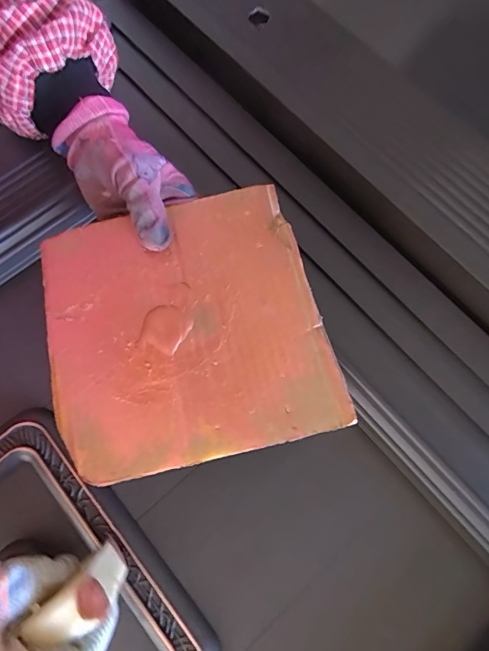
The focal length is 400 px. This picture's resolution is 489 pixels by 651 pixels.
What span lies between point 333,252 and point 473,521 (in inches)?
8.46

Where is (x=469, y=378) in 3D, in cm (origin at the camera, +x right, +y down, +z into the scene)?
(16.7, 3.9, 29.9)

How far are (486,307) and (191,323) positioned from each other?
0.721ft

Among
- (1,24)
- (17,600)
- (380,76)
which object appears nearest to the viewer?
(17,600)

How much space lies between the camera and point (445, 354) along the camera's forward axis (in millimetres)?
305

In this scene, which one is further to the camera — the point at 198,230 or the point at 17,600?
the point at 198,230

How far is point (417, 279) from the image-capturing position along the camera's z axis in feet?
1.051

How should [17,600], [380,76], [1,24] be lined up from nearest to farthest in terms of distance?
1. [17,600]
2. [1,24]
3. [380,76]

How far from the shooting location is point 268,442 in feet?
0.798

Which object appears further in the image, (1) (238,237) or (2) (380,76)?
(2) (380,76)

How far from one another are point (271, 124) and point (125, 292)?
204 millimetres

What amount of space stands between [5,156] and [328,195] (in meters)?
0.290

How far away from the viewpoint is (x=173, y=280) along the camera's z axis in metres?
0.278

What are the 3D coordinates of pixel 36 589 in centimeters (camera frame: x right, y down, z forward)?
(-11.3, 14.4, 22.0)

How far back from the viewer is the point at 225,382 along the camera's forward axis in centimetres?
25.7

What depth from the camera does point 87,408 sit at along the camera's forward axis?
257 millimetres

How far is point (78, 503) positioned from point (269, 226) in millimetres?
240

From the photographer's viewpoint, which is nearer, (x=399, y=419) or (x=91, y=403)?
(x=91, y=403)

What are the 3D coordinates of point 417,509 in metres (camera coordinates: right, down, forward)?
(0.132, 0.140, 0.307)

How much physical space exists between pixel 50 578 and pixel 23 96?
317 mm

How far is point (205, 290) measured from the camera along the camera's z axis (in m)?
0.274

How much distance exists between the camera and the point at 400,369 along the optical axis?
0.984ft

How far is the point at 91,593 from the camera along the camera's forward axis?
0.215 m
